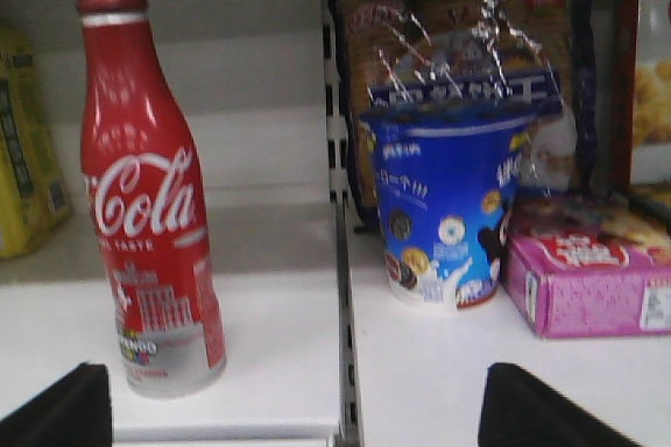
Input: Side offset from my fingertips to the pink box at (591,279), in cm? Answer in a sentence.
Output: To line the gripper up with the pink box at (591,279), it needs to move 14.6 centimeters right.
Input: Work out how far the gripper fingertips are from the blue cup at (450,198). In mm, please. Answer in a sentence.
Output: From the end effector fingertips to the blue cup at (450,198) it is 215 millimeters.
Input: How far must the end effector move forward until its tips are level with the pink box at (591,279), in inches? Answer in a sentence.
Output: Moving straight along its axis, the tool tip reaches the level of the pink box at (591,279) after 6.4 inches.
